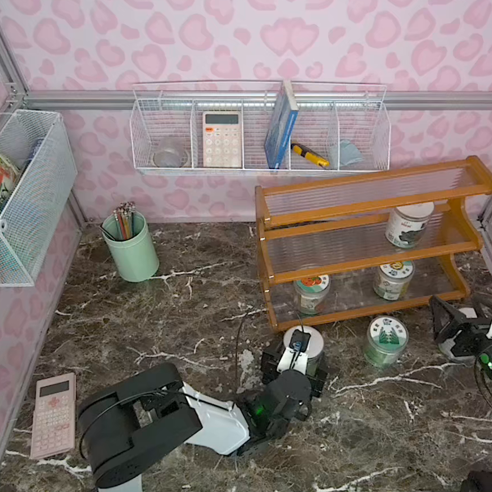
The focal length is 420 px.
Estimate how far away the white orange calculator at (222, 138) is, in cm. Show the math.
Real size ≈ 12.5 cm
Opposite edges: (222, 110), (222, 166)
Size in the image = 166 − 110 = 56 px
Depth = focal length × real size / size in the image = 420 × 12.5 / 56 = 93.8 cm
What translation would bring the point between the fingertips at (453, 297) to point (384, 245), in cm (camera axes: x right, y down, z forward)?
-5.8, -9.7, 22.3
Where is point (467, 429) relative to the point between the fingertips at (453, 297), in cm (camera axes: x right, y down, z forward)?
7.3, 27.4, 9.9
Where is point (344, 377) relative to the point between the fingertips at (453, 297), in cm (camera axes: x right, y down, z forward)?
-15.9, 19.2, 17.1
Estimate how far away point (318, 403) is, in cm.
89.1
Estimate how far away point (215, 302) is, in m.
1.059
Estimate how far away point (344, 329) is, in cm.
100.3
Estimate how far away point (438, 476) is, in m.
0.801
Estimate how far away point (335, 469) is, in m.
0.809
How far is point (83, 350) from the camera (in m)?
0.976
